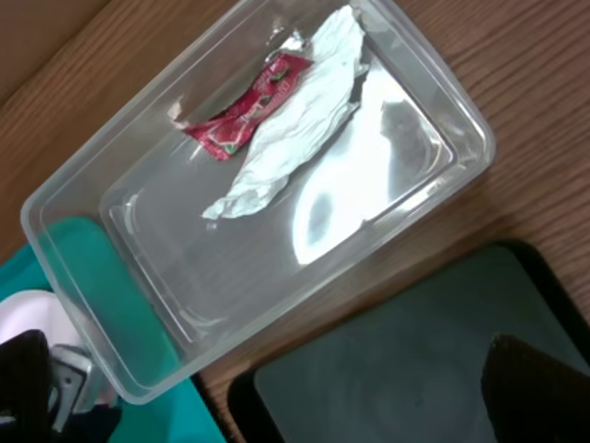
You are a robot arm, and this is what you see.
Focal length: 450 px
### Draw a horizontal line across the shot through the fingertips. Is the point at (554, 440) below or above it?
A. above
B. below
B

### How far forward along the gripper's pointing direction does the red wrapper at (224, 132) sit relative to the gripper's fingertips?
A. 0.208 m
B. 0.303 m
B

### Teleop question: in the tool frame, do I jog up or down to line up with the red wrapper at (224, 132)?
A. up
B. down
B

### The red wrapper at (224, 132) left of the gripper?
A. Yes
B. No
A

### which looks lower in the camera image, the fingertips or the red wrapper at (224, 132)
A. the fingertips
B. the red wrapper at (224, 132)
A

